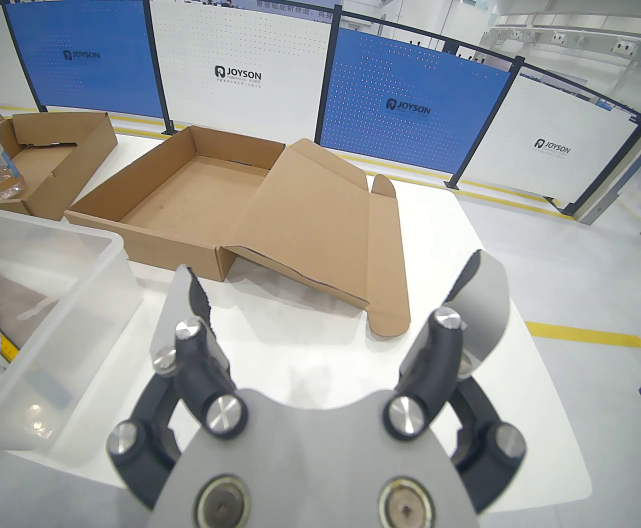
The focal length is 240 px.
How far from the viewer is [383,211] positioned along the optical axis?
1.605 feet

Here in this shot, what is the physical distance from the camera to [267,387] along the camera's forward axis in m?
0.25

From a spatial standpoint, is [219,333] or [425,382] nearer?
[425,382]

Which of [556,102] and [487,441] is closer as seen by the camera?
[487,441]

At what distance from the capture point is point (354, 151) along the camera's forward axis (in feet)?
7.86

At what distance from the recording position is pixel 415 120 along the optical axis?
2129 mm

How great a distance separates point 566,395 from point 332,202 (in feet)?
5.17

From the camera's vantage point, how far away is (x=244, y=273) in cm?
34.1

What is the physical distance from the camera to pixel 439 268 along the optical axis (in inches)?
16.20

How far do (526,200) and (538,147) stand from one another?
591mm

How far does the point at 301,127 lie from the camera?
2269 mm

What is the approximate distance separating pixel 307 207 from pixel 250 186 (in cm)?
16.4

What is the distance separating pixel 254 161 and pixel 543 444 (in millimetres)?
647

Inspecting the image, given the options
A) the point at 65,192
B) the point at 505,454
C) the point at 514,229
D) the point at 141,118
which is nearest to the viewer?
the point at 505,454

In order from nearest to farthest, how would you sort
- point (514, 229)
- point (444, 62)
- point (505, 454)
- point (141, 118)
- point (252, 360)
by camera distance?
1. point (505, 454)
2. point (252, 360)
3. point (444, 62)
4. point (514, 229)
5. point (141, 118)

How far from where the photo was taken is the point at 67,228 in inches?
9.27

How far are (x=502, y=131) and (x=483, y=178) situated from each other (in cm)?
47.4

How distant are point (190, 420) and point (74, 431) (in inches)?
4.08

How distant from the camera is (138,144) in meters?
0.54

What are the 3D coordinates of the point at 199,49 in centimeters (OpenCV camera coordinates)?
(-100.4, -170.5, 186.5)

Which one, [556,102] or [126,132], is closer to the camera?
[556,102]

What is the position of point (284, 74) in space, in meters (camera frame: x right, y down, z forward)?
(-0.303, -1.526, 1.965)

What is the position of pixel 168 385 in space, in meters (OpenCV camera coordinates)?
(-0.050, 0.043, 0.075)
